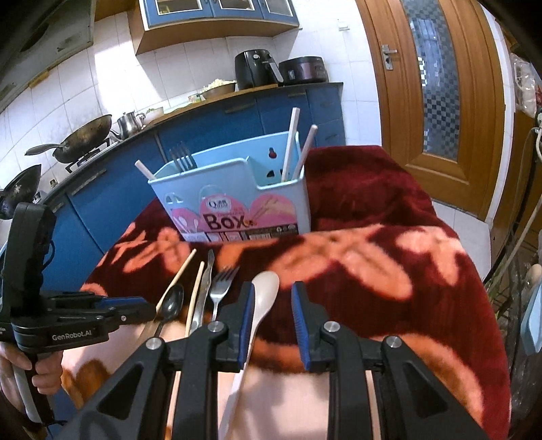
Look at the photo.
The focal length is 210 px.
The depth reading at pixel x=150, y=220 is 38.6 cm.
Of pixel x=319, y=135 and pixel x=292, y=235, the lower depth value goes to pixel x=292, y=235.
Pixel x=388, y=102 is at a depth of 97.0 cm.
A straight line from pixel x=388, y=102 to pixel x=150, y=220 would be 141.8 cm long.
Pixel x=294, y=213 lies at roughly 22.8 cm from the camera.
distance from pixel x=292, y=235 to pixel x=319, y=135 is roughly 114.9 cm
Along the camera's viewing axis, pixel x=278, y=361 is 13.1 cm out.
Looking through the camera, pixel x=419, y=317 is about 12.4 cm away.
